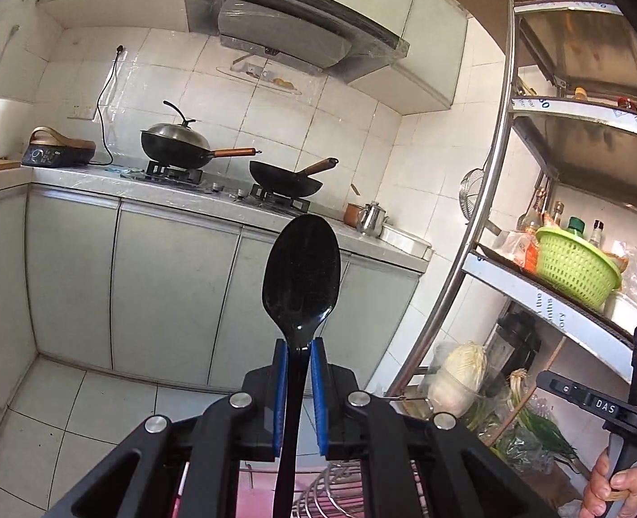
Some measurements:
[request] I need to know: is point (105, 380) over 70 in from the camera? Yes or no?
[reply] no
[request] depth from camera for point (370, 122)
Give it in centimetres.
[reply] roughly 143.4 cm
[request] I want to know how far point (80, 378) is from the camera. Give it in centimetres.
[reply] roughly 70.8 cm
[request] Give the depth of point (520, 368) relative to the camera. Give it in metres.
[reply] roughly 0.510 m
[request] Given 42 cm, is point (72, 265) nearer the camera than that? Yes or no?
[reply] no
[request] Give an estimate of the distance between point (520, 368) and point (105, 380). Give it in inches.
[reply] roughly 55.0 in
